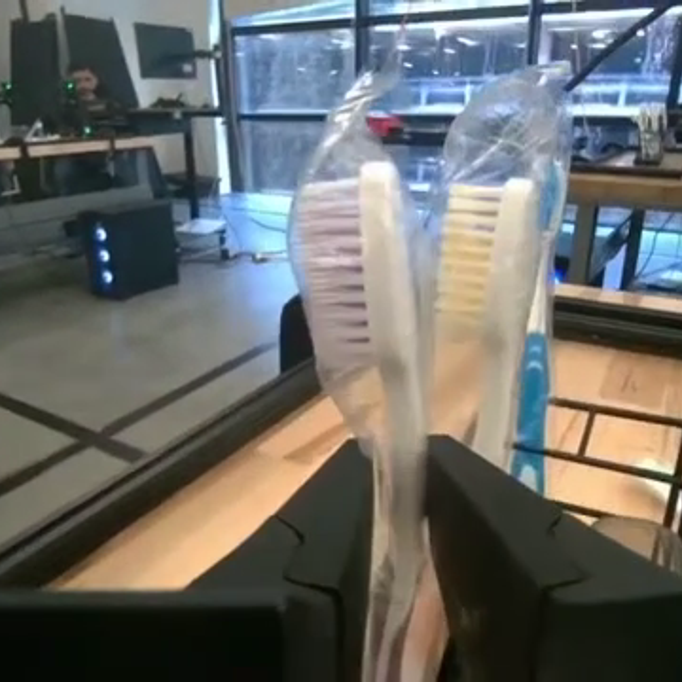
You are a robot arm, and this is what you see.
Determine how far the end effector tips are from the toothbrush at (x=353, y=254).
The toothbrush at (x=353, y=254) is 38 millimetres away.
